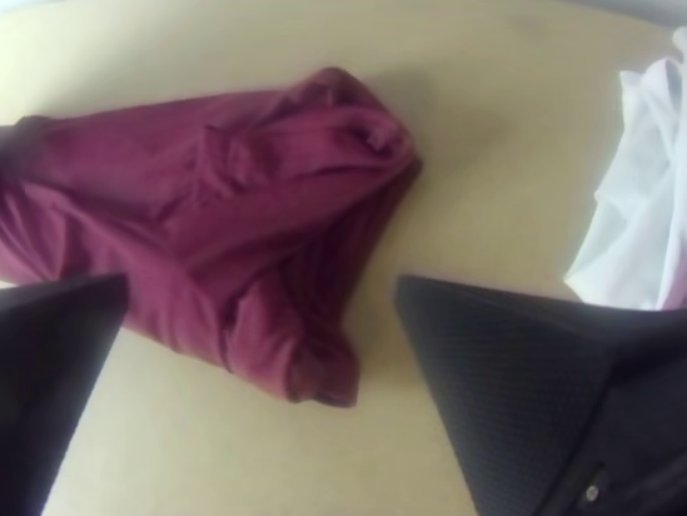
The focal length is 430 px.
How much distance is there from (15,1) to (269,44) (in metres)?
0.87

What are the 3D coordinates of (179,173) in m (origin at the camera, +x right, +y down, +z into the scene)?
(-0.132, -0.067, 0.325)

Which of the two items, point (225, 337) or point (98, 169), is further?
point (98, 169)

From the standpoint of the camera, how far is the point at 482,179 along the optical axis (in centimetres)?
29.2

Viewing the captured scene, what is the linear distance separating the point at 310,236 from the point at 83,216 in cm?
20.0

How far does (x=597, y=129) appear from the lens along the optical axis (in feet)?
0.93

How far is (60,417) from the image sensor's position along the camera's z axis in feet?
0.23

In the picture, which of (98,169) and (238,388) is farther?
(98,169)

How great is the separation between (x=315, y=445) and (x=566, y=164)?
0.26 meters

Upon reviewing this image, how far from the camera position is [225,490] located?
10.53 inches

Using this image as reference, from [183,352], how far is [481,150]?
0.25 meters

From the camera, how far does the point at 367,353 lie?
27.8cm

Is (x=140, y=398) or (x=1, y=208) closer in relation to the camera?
(x=140, y=398)

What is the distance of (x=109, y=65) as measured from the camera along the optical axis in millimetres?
396

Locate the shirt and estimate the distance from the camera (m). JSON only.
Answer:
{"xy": [167, 202], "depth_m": 0.317}

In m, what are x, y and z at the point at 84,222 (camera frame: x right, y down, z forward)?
(-0.215, -0.023, 0.312)

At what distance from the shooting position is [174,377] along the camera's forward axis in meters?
0.29

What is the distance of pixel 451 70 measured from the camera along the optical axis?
1.042 ft
